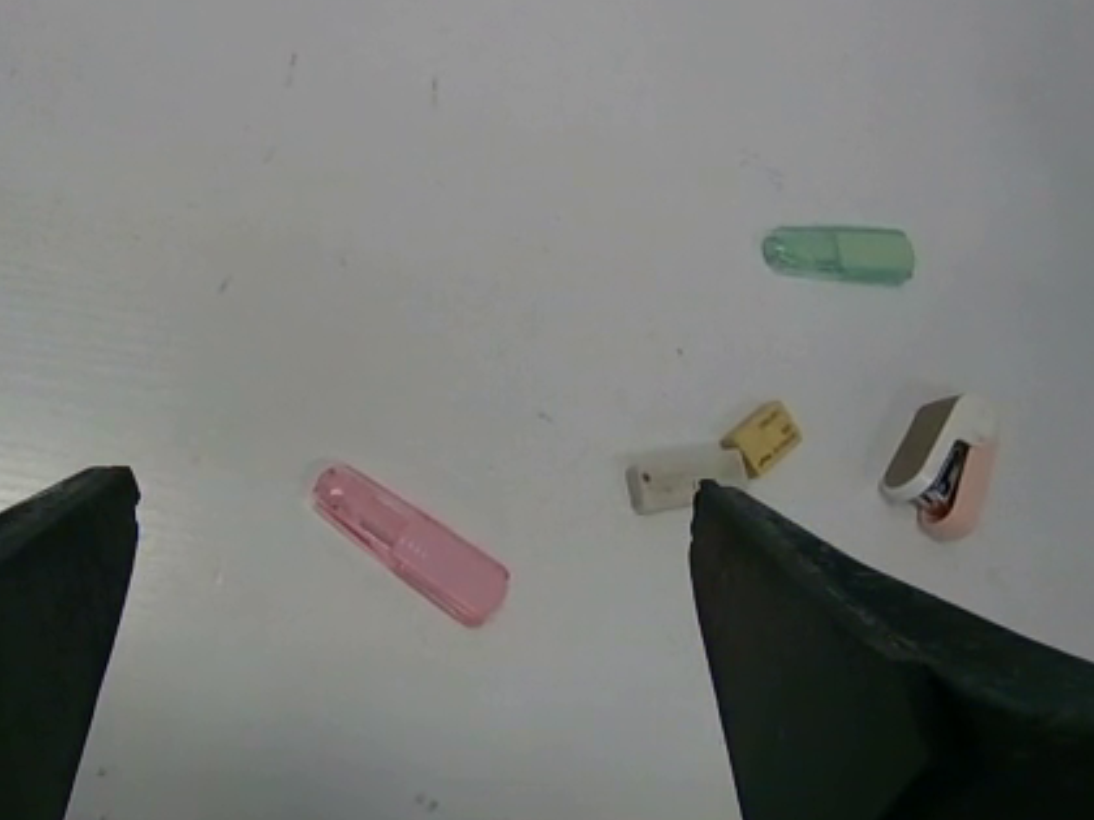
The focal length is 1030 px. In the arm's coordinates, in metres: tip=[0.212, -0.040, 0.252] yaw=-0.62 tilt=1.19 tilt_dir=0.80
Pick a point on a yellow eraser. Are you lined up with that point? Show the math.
Yellow eraser: at (769, 433)
Going straight down, the gripper lands at: (196, 603)
Error right in the image ≈ 0.244 m
Error up in the image ≈ 0.081 m
Image right, in the arm's axes = (cos(yaw), sin(yaw)) = (cos(-0.62), sin(-0.62)) = (0.814, -0.581)
Image up, in the arm's axes = (-sin(yaw), cos(yaw)) = (0.581, 0.814)
Move = error right × image right + error up × image up = 0.244 × (0.814, -0.581) + 0.081 × (0.581, 0.814) = (0.246, -0.076) m
Goal = tip + move = (0.212, -0.040) + (0.246, -0.076) = (0.458, -0.116) m
Distance to move = √(0.246² + (-0.076)²) = 0.257 m
Lined up (within 0.02 m)? 0.257 ≥ 0.02, so no
